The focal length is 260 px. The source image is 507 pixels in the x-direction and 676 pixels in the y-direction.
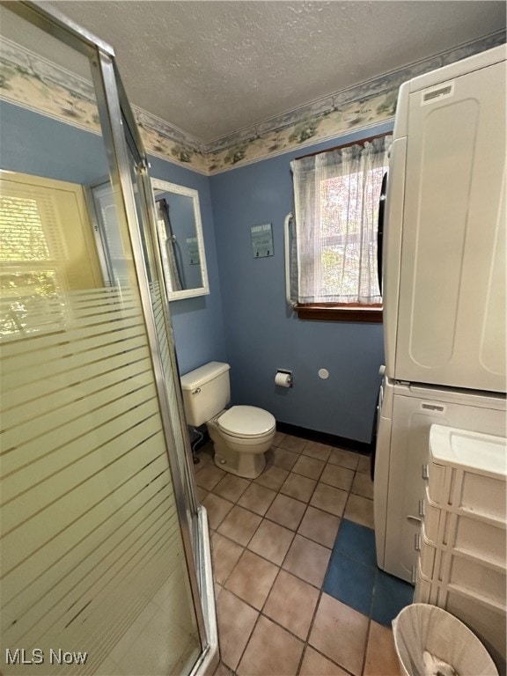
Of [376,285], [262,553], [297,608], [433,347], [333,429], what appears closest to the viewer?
[433,347]

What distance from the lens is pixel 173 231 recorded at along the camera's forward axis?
1.77 metres

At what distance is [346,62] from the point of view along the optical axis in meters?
1.28

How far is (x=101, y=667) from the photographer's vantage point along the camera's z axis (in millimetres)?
693

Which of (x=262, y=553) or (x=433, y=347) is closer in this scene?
(x=433, y=347)

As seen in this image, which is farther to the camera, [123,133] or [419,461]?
[419,461]

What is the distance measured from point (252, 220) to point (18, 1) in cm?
152

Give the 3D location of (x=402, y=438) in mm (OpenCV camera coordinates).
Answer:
(586, 396, 1016)

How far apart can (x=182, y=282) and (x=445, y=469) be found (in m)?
1.71

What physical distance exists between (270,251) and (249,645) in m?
2.07

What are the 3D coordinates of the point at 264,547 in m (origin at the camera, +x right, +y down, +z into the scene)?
(0.06, 1.11, 1.37)

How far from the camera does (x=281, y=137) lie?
1711 mm

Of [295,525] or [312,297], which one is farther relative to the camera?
[312,297]

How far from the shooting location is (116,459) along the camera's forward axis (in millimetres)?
722

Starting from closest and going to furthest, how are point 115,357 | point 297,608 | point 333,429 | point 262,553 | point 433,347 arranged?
point 115,357
point 433,347
point 297,608
point 262,553
point 333,429

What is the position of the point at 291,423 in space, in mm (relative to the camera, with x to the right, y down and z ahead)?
(330, 740, 2229)

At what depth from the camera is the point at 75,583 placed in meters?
0.62

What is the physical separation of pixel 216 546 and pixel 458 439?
4.25 feet

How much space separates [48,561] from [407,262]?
1.28 meters

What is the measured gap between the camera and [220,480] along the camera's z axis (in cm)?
185

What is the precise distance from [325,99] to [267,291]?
1.21 metres

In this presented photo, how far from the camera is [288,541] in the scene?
1.39 metres

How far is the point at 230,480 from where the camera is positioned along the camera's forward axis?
1.84m
